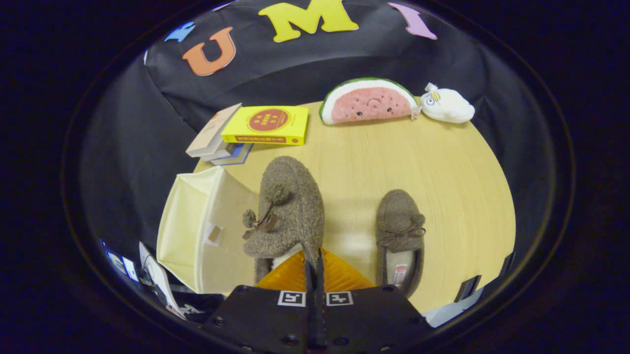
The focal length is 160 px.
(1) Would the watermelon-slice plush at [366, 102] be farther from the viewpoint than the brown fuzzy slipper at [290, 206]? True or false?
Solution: true
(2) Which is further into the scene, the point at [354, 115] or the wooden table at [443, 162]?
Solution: the point at [354, 115]
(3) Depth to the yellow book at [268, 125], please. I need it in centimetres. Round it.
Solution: 44 cm
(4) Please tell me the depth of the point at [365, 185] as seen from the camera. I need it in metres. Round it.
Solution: 0.34 m
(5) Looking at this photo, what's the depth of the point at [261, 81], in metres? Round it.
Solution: 0.56 m
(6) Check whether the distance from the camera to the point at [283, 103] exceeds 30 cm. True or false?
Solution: true
